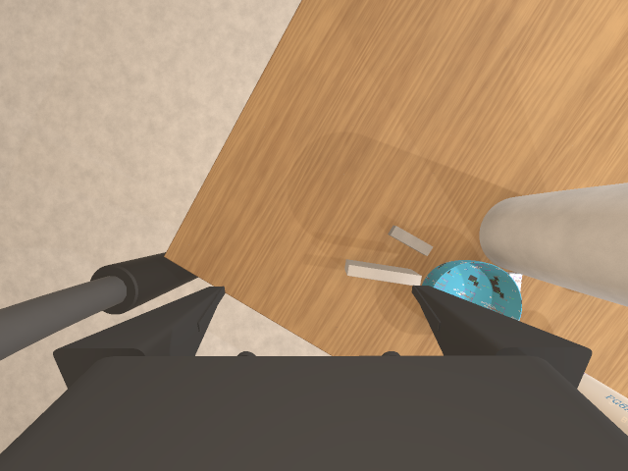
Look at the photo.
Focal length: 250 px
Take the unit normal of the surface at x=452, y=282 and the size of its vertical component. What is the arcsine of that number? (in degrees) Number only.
90

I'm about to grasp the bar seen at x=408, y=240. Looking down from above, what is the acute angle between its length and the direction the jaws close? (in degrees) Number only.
30

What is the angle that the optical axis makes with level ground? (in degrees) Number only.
85

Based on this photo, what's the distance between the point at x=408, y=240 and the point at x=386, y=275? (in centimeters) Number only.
7

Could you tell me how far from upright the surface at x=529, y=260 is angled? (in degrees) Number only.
1

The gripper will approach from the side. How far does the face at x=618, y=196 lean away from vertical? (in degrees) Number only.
1

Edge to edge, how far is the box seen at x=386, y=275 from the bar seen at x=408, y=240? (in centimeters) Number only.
3

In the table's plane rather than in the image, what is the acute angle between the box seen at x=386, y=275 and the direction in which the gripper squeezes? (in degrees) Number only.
9

